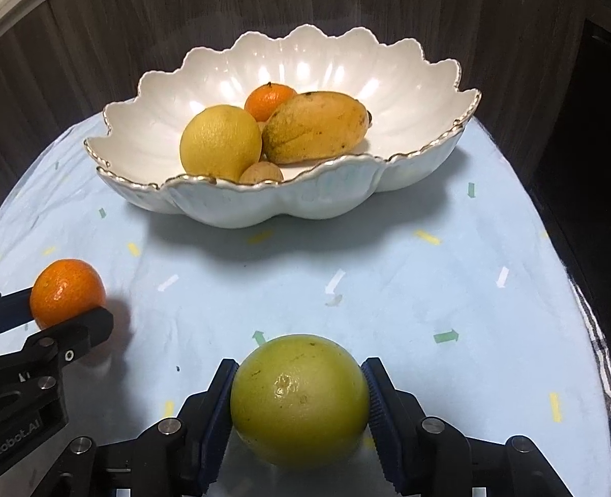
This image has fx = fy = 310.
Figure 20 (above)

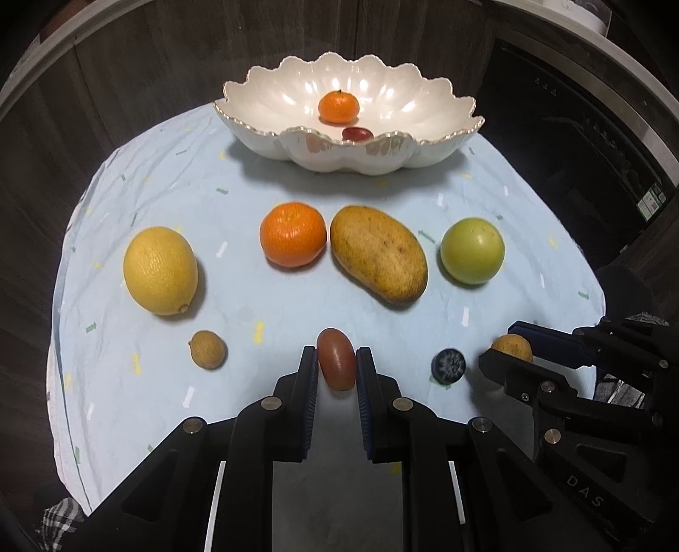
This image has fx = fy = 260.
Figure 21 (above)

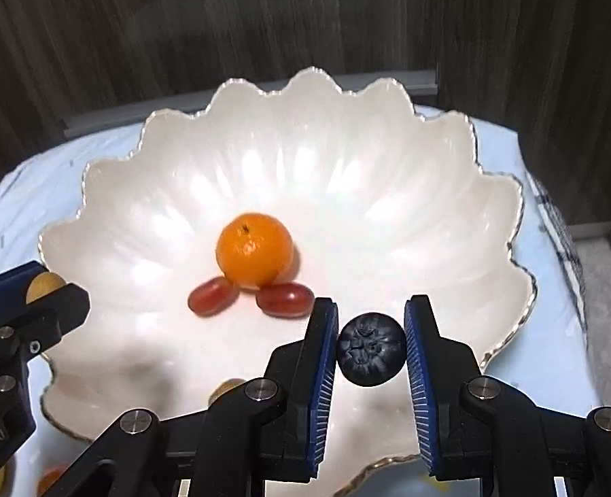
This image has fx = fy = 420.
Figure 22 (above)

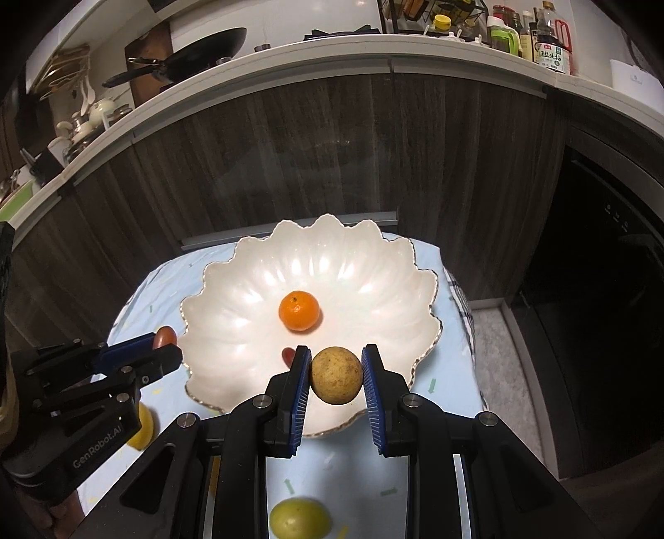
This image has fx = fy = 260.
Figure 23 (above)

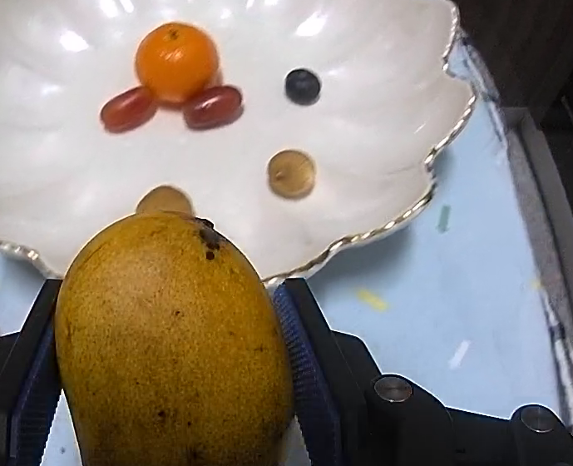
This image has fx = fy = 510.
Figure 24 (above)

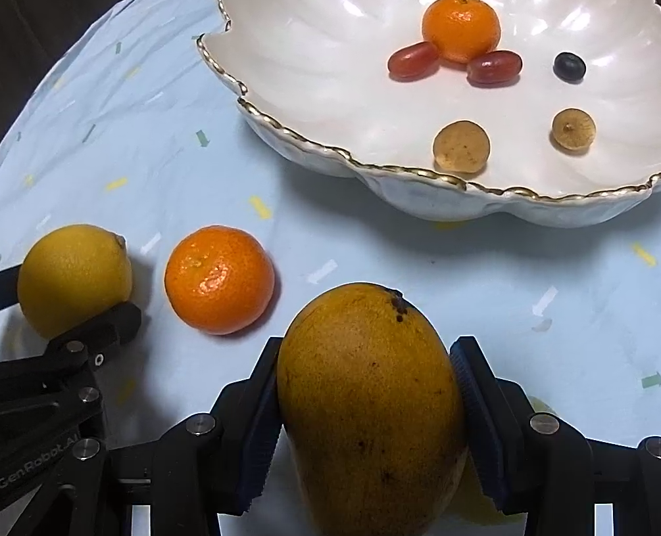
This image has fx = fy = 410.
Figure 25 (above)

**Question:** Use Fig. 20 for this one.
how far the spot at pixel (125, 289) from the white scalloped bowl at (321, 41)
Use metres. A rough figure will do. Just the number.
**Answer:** 0.30

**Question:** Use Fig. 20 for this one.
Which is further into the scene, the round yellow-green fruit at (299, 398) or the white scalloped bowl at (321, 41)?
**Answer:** white scalloped bowl

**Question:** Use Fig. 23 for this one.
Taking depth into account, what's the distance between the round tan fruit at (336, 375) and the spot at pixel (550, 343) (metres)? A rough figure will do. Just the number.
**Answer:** 0.70

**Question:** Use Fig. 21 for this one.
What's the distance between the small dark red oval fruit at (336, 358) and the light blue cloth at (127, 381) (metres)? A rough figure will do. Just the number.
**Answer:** 0.15

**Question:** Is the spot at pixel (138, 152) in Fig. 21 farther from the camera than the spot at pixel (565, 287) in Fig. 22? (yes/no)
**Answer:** Yes.

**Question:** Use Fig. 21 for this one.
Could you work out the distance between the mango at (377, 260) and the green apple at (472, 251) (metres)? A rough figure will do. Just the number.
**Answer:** 0.06

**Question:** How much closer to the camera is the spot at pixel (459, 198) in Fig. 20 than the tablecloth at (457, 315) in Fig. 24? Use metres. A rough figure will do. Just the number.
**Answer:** 0.05

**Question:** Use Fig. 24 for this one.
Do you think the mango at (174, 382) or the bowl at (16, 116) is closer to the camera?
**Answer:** mango

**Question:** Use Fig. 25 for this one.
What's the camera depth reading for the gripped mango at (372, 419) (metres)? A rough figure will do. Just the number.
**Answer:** 0.09

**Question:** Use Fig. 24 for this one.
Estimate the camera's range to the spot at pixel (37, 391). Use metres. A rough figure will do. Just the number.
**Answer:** 0.08

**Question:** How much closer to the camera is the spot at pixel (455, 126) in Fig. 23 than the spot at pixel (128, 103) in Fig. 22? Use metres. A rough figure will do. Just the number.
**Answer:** 0.15

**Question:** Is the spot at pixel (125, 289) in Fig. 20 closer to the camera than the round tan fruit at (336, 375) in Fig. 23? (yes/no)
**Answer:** No.

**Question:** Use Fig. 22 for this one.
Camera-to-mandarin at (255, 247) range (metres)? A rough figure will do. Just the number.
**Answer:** 0.24

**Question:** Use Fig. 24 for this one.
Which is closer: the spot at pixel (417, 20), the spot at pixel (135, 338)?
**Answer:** spot at pixel (135, 338)

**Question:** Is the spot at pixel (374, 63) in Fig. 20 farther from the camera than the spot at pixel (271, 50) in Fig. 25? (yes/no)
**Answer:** Yes.

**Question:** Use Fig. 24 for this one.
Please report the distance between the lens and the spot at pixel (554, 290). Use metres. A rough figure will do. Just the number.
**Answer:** 0.78

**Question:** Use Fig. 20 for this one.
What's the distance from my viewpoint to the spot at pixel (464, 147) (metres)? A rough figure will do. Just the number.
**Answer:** 0.22

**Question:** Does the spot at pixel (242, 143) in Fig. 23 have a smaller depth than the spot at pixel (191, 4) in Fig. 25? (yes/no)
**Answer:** No.

